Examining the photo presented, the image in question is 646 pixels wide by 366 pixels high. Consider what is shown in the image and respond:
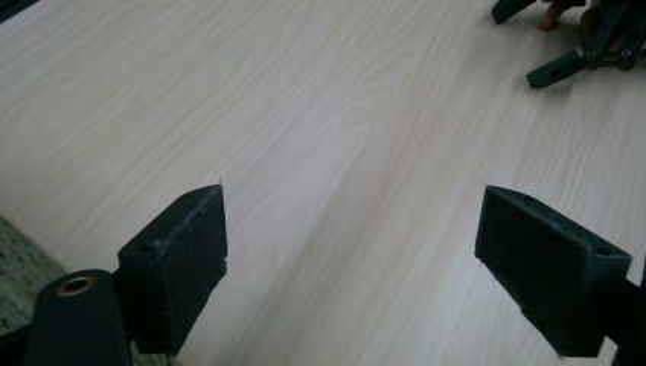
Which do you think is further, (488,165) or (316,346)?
(488,165)

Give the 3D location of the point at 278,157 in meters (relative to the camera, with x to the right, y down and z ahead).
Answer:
(-0.037, -0.021, 0.270)

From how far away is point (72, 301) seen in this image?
0.058 metres

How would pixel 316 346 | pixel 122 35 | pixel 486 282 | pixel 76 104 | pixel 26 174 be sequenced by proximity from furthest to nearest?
1. pixel 122 35
2. pixel 76 104
3. pixel 26 174
4. pixel 486 282
5. pixel 316 346

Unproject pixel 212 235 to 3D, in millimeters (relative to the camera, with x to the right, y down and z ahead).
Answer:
(-29, 14, 86)

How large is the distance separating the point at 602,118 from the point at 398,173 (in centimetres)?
20.8

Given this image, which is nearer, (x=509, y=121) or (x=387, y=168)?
(x=387, y=168)

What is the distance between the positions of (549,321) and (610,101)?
348 mm

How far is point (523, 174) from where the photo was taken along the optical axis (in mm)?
274

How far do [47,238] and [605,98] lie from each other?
0.489 meters

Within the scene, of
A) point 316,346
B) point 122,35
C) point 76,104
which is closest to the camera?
point 316,346

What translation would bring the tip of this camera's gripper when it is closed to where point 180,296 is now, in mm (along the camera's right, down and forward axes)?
(-40, 17, -43)

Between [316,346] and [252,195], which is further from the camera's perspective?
[252,195]

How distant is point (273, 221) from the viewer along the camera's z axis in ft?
0.805

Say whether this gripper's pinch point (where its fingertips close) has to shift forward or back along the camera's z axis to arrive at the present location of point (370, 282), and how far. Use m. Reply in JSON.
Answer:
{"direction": "forward", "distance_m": 0.116}

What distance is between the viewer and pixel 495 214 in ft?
0.290

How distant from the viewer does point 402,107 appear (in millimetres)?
300

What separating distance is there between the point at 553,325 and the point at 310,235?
181 millimetres

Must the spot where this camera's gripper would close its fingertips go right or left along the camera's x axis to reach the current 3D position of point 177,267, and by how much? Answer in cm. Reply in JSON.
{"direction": "left", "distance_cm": 4.0}

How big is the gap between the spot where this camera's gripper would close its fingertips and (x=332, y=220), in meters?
0.136

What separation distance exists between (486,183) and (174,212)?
0.254 m

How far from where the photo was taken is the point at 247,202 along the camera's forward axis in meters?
0.251

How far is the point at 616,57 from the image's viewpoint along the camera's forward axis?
10.55 inches

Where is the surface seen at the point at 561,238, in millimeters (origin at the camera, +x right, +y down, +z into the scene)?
(50, 12, 69)

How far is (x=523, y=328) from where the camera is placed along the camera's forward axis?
22.0 cm

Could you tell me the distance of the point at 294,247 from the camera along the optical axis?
238 millimetres

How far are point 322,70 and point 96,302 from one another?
0.953 ft
